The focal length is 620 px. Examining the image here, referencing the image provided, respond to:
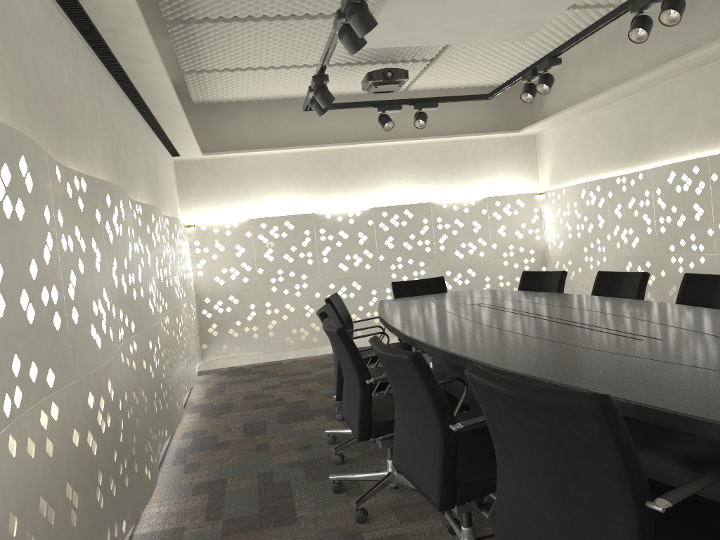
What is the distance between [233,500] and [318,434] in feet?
2.94

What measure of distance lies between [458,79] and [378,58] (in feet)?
4.06

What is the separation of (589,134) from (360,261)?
8.02ft

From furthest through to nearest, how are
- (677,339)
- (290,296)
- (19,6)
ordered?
(290,296) > (677,339) > (19,6)

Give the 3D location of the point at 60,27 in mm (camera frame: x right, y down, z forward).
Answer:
(-1092, -885, 2270)

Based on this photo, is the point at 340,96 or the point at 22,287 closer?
the point at 22,287

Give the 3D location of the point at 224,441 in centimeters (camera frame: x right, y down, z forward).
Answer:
(-79, 100, 362)

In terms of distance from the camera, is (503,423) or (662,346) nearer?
(503,423)

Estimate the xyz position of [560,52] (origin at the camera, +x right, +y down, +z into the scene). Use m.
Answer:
(1.18, -1.28, 3.67)

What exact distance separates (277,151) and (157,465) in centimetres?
367

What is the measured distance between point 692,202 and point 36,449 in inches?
168

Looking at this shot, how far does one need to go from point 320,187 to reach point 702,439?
494cm

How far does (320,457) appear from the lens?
3187 millimetres

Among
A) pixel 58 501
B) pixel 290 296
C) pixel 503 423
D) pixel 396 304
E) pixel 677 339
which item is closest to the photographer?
pixel 503 423

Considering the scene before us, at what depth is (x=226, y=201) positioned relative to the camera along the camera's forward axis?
6031 millimetres

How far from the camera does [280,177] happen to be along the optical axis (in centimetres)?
612

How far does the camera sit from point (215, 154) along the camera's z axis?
577 cm

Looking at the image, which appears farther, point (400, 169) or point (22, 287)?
point (400, 169)

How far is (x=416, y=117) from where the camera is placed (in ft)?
15.2

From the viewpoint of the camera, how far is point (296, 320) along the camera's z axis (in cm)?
603

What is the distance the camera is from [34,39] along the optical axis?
6.36ft

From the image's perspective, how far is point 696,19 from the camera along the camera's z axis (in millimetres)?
4187

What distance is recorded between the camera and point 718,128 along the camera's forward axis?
4104mm
